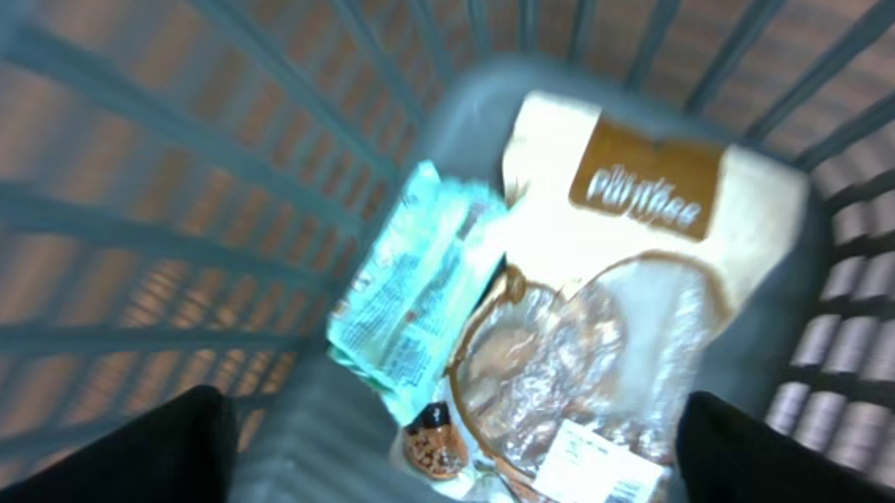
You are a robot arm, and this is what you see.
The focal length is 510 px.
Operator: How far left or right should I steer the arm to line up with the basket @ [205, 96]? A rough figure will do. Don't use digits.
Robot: Left by seven centimetres
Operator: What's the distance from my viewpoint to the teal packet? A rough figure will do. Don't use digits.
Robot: Twenty-six centimetres
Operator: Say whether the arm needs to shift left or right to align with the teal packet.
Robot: Left
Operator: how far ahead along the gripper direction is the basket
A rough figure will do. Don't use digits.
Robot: Eight centimetres
